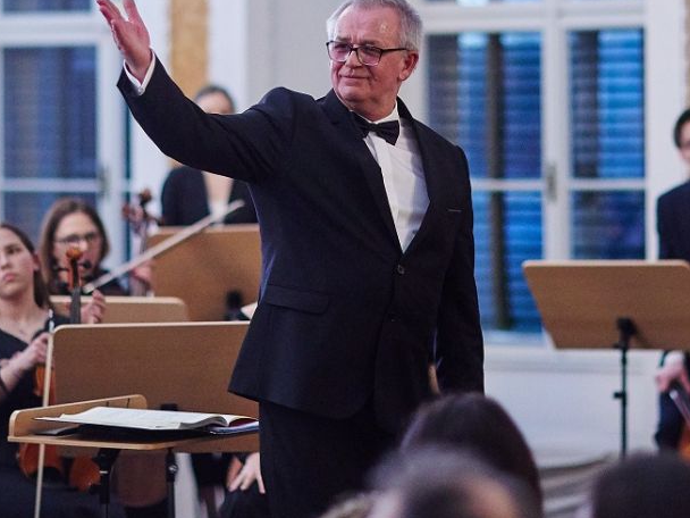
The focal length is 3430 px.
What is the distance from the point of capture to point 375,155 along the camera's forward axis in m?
6.33

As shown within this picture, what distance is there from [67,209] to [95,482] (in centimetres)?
183

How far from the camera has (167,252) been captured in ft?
34.1

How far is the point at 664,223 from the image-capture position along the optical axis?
1106cm

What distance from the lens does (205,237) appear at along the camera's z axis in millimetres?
10318

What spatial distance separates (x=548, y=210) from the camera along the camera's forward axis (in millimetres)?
14396

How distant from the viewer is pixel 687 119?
426 inches

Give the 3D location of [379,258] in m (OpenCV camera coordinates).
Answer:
(0.06, 0.00, 6.20)

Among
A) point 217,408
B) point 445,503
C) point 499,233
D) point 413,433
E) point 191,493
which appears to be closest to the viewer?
point 445,503

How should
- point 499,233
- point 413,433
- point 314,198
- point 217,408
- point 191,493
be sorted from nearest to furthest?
1. point 413,433
2. point 314,198
3. point 217,408
4. point 191,493
5. point 499,233

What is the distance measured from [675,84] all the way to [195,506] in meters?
2.76

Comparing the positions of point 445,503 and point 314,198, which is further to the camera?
point 314,198

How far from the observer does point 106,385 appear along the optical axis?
7.82 m

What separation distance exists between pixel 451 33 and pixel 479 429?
9.99 metres

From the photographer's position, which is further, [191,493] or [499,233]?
[499,233]

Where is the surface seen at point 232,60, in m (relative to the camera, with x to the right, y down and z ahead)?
(-0.45, -0.79, 13.65)

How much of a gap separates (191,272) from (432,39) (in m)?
4.73

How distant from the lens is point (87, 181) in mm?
15385

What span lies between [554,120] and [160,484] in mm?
5362

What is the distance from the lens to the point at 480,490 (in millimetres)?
3650

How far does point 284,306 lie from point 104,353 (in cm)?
165

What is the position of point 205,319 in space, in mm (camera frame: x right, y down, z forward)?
(-412, 180, 10189)

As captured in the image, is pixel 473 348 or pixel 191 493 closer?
pixel 473 348
